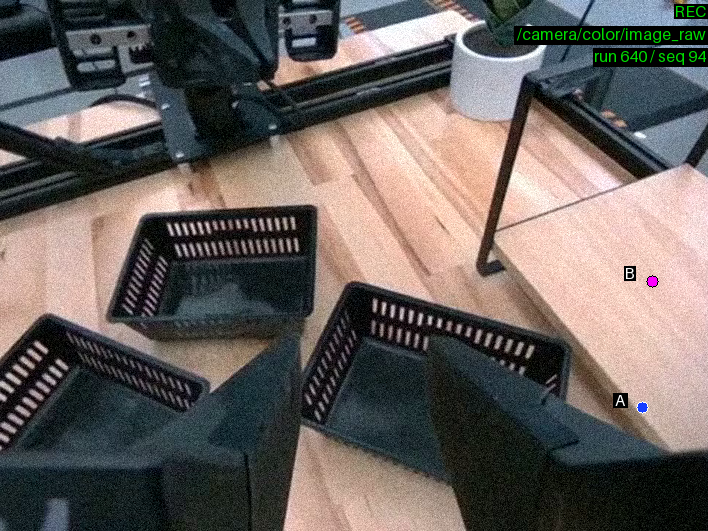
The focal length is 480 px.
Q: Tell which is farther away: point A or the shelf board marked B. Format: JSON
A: {"answer": "shelf board marked B"}
